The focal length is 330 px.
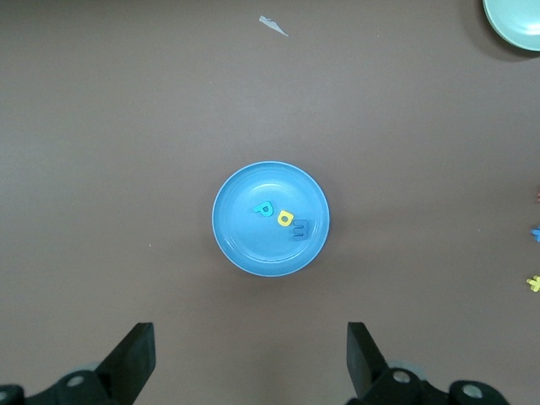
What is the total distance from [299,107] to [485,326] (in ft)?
1.70

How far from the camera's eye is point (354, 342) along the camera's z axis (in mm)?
133

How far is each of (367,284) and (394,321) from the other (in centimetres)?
8.6

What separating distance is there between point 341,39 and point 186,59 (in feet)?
0.85

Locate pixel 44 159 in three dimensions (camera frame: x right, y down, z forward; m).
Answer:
(-0.399, -0.082, 0.567)

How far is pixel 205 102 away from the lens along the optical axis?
549 millimetres

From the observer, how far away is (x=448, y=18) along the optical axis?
0.53m

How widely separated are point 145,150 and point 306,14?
1.151 ft

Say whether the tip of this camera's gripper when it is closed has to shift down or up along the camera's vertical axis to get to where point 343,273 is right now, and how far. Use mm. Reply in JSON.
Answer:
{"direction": "down", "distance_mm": 59}

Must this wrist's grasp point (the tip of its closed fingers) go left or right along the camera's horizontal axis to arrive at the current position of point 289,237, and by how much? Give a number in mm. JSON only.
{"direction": "right", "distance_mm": 40}

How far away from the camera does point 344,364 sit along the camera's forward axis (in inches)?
23.88

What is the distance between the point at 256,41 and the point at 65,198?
429 millimetres

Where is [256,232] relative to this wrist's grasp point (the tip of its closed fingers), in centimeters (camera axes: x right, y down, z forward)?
(-1.8, -1.7, 40.6)

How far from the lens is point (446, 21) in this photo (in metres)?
0.53

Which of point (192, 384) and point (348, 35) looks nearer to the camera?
point (348, 35)

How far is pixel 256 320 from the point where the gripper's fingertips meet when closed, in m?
0.46

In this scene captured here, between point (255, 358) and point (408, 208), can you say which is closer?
point (408, 208)

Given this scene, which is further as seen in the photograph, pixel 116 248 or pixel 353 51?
pixel 116 248

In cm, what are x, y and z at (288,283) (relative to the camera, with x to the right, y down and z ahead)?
(2.9, 13.8, 58.9)

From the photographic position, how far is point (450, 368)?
0.60 m

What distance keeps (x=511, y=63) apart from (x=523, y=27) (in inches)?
2.15

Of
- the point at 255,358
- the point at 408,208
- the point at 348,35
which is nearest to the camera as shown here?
the point at 348,35

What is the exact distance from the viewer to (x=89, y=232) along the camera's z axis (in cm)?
58.3

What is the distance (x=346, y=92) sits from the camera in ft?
1.78

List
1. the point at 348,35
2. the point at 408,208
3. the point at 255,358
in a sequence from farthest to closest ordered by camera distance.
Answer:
the point at 255,358 → the point at 408,208 → the point at 348,35

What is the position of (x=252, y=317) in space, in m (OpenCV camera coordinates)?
(-0.036, 0.204, 0.598)

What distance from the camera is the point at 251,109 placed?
1.803ft
